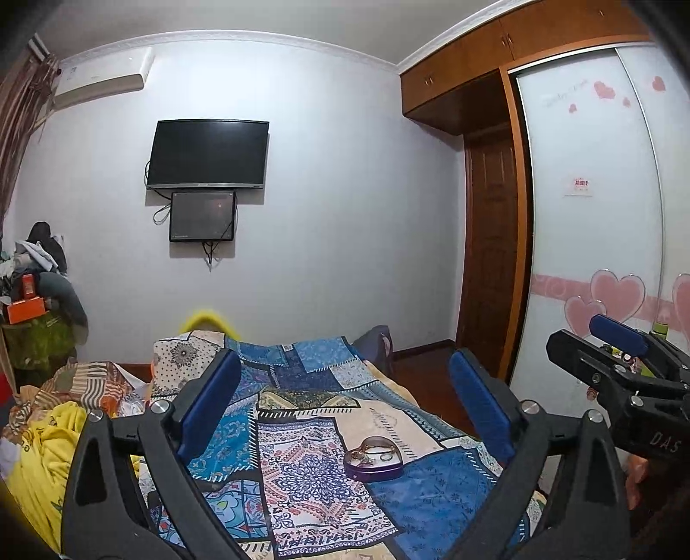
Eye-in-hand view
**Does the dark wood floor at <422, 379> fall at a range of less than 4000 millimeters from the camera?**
Yes.

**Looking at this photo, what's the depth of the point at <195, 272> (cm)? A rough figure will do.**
138

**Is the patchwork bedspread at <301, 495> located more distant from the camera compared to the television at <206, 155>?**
No.

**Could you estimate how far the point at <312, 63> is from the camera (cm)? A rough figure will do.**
147

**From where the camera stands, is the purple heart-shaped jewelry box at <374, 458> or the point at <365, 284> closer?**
purple heart-shaped jewelry box at <374, 458>

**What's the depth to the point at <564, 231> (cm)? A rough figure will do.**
88

